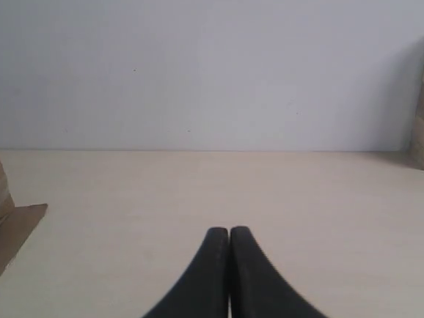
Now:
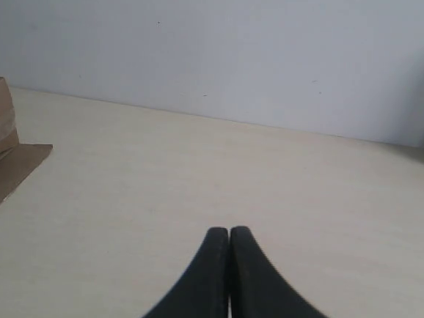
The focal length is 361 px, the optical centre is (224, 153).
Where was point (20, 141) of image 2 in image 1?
[16, 205]
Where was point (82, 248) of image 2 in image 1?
[87, 305]
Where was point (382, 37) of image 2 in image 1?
[346, 55]
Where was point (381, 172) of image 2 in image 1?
[366, 182]
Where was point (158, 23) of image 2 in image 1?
[134, 70]
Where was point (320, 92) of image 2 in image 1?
[297, 113]
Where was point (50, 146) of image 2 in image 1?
[45, 205]
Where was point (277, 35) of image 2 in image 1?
[248, 66]
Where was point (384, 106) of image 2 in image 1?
[359, 117]
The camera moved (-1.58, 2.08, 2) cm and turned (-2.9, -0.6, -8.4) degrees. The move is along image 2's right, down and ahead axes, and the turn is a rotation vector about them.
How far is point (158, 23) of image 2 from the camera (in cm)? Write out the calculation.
Same point in image 1: (134, 70)
Lens distortion: small
Corrected for the turn = (134, 70) rotated by (2.9, 0.6, 8.4) degrees = (151, 39)
Parallax in y = 39 − 23 = 16 px
Pixels from centre = 39 − 153 = -114 px
Depth = (focal length × move down − pixels from centre × move ahead) ÷ parallax = (361 × 2.08 − (-114) × 2) ÷ 16 = (750.88 − (-228)) ÷ 16 = 978.88 ÷ 16 = 61.2 cm
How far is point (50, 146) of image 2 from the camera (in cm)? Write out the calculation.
Same point in image 1: (45, 205)
Lens distortion: small
Corrected for the turn = (45, 205) rotated by (2.9, 0.6, 8.4) degrees = (46, 160)
Parallax in y = 160 − 146 = 14 px
Pixels from centre = 160 − 153 = 7 px
Depth = (focal length × move down − pixels from centre × move ahead) ÷ parallax = (361 × 2.08 − 7 × 2) ÷ 14 = (750.88 − 14) ÷ 14 = 736.88 ÷ 14 = 52.6 cm
